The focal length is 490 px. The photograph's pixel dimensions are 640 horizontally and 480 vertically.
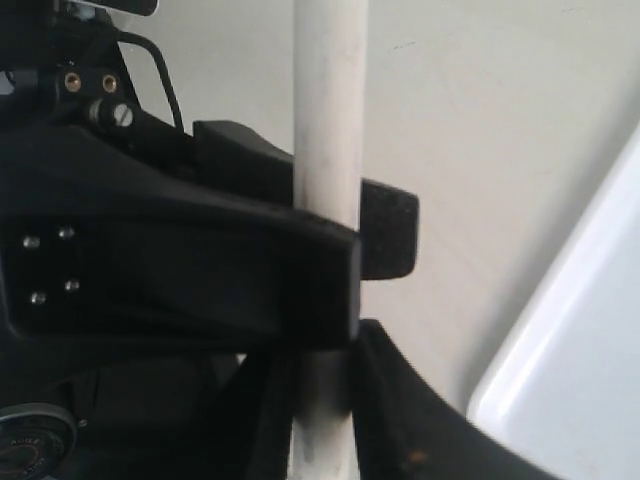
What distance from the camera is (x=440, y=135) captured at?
332mm

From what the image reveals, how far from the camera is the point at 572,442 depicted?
0.231 m

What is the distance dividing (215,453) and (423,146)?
29.7 cm

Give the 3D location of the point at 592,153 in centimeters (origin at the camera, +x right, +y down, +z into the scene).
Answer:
(14.6, -3.6, 26.5)

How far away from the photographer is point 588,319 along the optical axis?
0.242 m

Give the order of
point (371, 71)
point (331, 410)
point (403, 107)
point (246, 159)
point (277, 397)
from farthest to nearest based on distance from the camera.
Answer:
point (371, 71) > point (403, 107) > point (246, 159) > point (331, 410) > point (277, 397)

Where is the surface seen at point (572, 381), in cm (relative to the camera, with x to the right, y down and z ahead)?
(12.2, 7.7, 23.9)

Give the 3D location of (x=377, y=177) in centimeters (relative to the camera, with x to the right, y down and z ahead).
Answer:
(4.3, -3.1, 35.7)

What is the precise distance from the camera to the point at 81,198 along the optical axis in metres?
0.094

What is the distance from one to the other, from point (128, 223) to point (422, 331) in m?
0.235

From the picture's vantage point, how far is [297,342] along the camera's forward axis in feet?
0.308

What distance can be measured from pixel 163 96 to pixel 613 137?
52.1 cm

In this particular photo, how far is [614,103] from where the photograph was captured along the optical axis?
26.5 cm

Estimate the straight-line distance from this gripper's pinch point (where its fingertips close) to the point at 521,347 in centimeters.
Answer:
17.3

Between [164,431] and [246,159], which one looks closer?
[246,159]

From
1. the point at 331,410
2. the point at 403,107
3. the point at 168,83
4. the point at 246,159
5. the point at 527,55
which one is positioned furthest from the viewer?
the point at 168,83

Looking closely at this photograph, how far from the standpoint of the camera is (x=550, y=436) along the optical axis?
9.36 inches

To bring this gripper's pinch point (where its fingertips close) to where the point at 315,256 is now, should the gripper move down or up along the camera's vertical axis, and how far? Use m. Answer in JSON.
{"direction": "up", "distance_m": 0.027}

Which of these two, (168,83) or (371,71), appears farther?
(168,83)

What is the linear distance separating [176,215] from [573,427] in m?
0.225

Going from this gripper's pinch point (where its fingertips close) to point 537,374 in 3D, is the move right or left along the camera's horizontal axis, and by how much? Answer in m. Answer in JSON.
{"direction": "right", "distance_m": 0.109}

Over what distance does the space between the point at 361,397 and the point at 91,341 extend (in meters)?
0.056

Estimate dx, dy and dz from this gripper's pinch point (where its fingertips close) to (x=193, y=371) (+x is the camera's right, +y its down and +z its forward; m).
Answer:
(-0.096, 0.080, 0.255)

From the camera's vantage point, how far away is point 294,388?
0.350ft

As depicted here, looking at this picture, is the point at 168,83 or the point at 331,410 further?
the point at 168,83

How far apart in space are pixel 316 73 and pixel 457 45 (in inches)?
11.18

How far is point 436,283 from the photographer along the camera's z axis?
0.301m
